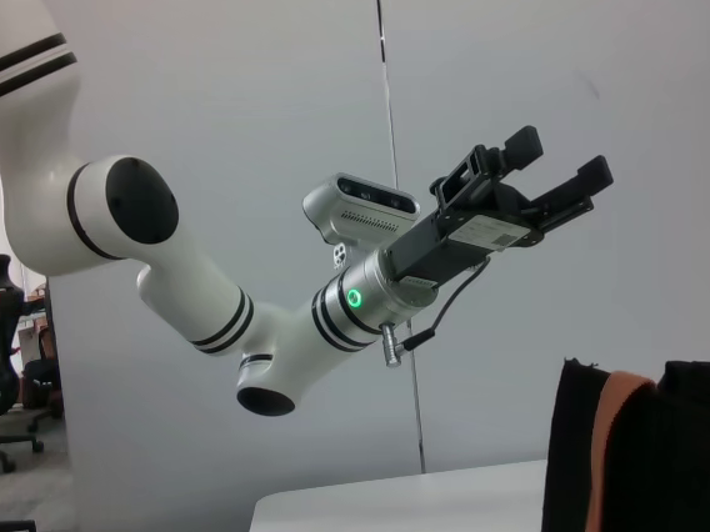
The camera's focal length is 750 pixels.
Estimate the distance between the camera and the black food bag at 708,471. Report lengths in mm.
337

Estimate the distance between the camera and the surface at 4,345. Report lengths in mm.
3152

Estimate the distance between the camera and the surface at 28,381. Report lengths in mm.
4605

Estimate the distance between the camera and the surface at 190,376. Report lengths in mm.
869

Estimate the distance between the camera and the surface at 133,104. Report lengths in mm.
857

